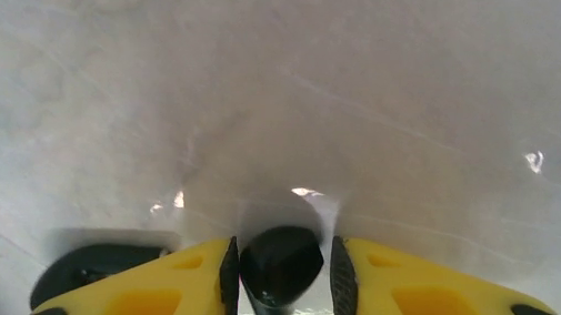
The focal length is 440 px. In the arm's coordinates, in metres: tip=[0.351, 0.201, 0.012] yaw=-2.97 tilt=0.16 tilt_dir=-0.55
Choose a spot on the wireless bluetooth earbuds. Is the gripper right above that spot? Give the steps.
Wireless bluetooth earbuds: at (282, 264)
Spot straight below the gripper: (285, 261)
Gap right in the image ≈ 0.000 m
Gap up in the image ≈ 0.004 m
Image right, in the arm's axes = (cos(yaw), sin(yaw)) = (cos(-2.97), sin(-2.97)) = (-0.985, -0.171)
Image up, in the arm's axes = (-sin(yaw), cos(yaw)) = (0.171, -0.985)
Move = gap right * image right + gap up * image up = 0.000 * (-0.985, -0.171) + 0.004 * (0.171, -0.985) = (0.001, -0.004) m
New position = tip + move = (0.351, 0.201) + (0.001, -0.004) = (0.352, 0.197) m
Distance to move = sqrt(0.001^2 + (-0.004)^2) = 0.004 m
Lined up (within 0.02 m)? 0.004 < 0.02, so yes
